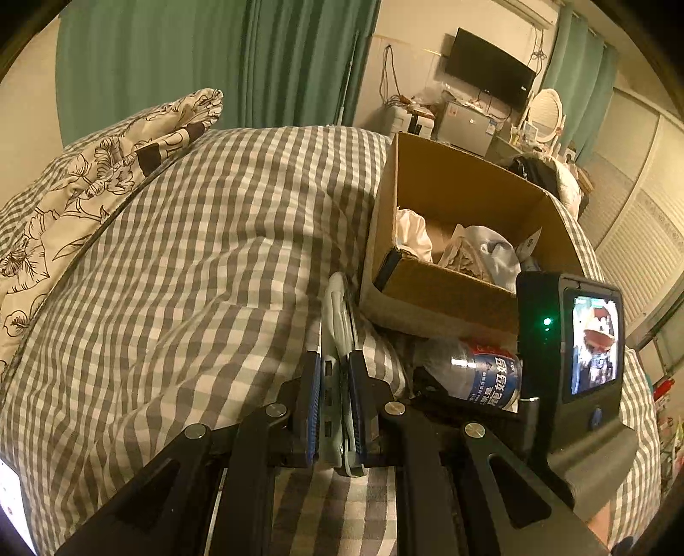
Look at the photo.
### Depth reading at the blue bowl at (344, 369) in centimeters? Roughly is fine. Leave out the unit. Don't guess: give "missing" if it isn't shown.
missing

### In this photo, does the surface at (224, 359) lie less than 5.8 centimetres from the point the shot was taken from?
No

### What distance separates the surface at (213, 229) from the camera in centimeters? Roughly is fine. Leave out the unit.
24

### The grey-and-white checked duvet at (193, 265) and the surface at (391, 508): distance in centimeters? Roughly is fine. Leave out the unit. Don't guess: give "missing" if it isn't shown.
25

